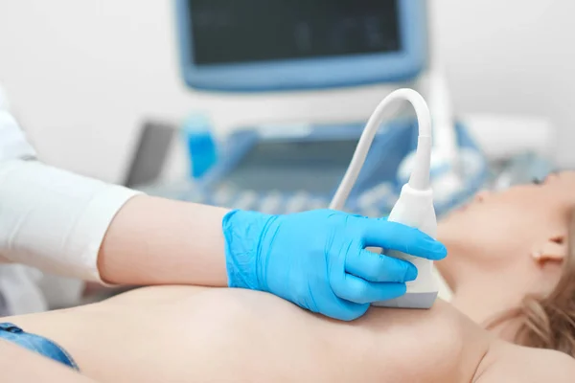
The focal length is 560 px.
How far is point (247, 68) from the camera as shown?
52.3 inches

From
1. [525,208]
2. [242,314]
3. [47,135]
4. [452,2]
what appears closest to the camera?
[242,314]

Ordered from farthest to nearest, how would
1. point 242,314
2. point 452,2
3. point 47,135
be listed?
1. point 47,135
2. point 452,2
3. point 242,314

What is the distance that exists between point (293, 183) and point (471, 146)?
1.30ft

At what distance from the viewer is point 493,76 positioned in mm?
1497

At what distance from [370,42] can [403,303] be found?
750 mm

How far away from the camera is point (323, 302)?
62cm

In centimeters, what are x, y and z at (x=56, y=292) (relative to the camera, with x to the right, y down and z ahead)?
(-52, 23, 126)

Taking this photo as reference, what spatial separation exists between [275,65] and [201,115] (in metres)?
0.27

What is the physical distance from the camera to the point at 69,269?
2.39ft

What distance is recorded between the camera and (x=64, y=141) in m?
1.92

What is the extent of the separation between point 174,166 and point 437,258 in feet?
4.60

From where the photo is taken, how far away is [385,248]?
0.59 m

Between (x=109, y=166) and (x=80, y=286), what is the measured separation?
0.71 metres

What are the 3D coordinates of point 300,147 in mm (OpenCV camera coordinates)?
(32, -109, 1404)

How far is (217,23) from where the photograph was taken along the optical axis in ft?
4.42

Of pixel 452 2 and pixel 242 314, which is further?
pixel 452 2

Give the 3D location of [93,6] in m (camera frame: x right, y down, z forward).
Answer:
(-0.62, -0.59, 1.79)

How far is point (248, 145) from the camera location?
1.43 meters

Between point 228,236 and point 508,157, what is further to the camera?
point 508,157

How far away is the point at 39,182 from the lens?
0.72 m

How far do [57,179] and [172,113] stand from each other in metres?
1.13

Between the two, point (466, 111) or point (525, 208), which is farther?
point (466, 111)
